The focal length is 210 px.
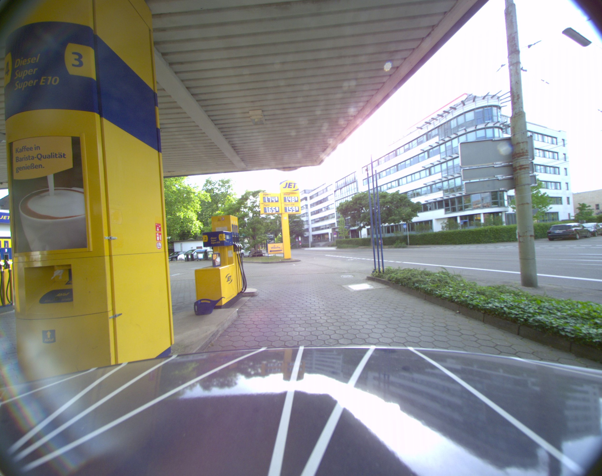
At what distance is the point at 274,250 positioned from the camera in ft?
76.8

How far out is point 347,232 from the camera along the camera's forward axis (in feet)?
168

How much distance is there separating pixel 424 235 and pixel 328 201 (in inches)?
1689

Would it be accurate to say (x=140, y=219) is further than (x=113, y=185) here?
Yes

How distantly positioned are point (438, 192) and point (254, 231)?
3154cm

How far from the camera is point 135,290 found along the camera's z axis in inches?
89.7

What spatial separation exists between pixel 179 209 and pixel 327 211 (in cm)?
4669

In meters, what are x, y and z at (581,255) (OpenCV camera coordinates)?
(15.82, 0.86, 11.98)

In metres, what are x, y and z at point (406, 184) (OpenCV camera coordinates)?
(20.70, -11.02, 41.93)

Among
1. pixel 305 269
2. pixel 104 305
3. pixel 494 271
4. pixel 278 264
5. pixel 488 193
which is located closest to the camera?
pixel 104 305

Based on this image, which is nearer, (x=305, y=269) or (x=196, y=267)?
(x=305, y=269)

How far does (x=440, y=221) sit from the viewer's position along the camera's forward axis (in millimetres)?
36838

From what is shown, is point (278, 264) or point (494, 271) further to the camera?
point (278, 264)

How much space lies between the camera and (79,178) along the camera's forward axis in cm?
182

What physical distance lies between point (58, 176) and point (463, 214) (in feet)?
136

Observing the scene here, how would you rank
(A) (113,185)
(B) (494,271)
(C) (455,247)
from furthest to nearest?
(C) (455,247) → (B) (494,271) → (A) (113,185)

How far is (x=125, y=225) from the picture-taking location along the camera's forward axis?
7.28 ft

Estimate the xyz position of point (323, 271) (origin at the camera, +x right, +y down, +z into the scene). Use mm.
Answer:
(1290, 1870, 12891)

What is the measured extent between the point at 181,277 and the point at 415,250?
23.3 metres

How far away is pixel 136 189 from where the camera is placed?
94.7 inches

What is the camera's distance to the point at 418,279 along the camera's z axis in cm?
625

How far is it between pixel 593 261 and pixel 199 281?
55.2 ft

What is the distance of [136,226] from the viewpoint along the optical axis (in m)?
2.38
